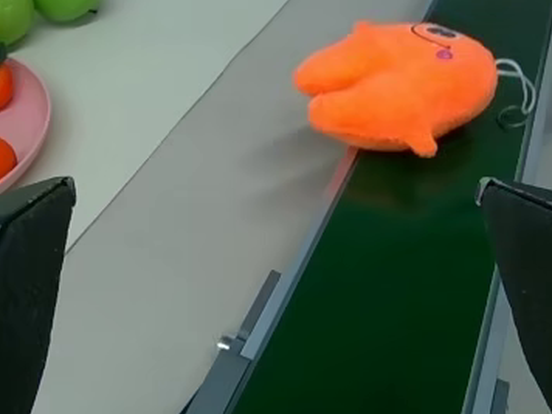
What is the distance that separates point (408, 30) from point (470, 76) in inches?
1.72

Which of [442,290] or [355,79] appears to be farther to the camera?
[355,79]

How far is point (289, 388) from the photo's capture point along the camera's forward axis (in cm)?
23.5

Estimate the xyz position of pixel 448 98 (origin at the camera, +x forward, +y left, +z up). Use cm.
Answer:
(31.4, -8.7, 5.5)

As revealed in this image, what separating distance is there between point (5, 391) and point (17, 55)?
468 mm

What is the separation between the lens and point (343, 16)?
54.0 cm

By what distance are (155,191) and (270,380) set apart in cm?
18.5

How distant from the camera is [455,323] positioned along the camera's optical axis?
0.26 m

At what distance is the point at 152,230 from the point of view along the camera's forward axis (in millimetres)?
367

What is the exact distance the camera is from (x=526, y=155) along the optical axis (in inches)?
12.71

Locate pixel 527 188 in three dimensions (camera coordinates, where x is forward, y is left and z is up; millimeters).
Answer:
(95, -38, 3)

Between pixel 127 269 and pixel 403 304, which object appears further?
pixel 127 269

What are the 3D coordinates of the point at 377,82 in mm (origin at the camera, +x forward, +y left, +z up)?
(314, -51, 64)

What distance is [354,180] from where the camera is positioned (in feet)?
1.01

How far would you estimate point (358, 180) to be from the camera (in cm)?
30.8

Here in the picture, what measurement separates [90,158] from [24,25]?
15.1 centimetres

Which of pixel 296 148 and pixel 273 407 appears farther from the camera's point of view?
pixel 296 148

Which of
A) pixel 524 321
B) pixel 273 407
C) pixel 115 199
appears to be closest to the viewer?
pixel 524 321

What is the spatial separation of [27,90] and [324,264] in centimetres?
27.7

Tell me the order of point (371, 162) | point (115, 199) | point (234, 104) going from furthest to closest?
point (234, 104) → point (115, 199) → point (371, 162)

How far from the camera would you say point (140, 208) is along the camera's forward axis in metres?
0.38

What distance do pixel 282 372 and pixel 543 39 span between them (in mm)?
286

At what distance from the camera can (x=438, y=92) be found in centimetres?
31.2
